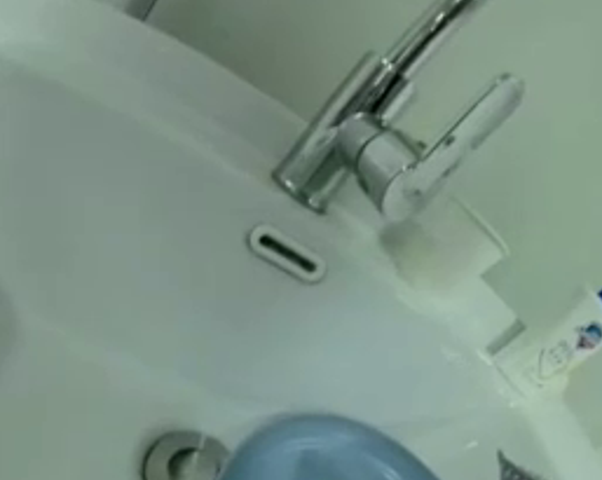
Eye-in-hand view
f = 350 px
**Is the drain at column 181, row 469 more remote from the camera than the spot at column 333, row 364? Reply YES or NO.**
NO.

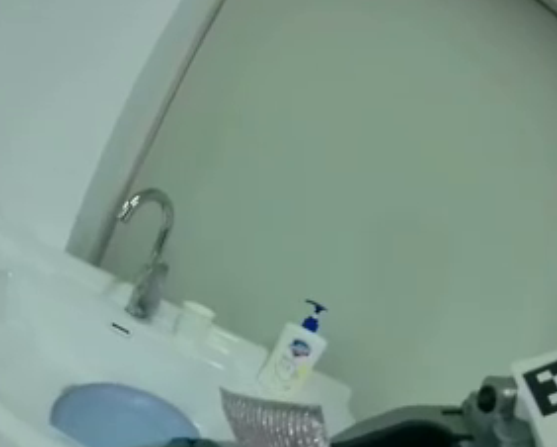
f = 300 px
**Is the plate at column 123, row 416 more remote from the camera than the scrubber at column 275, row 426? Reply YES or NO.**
YES.

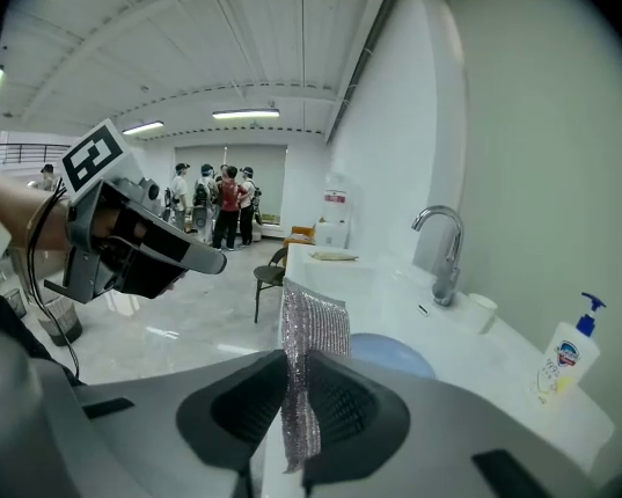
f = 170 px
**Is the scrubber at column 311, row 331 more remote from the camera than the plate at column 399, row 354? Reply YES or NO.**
NO.

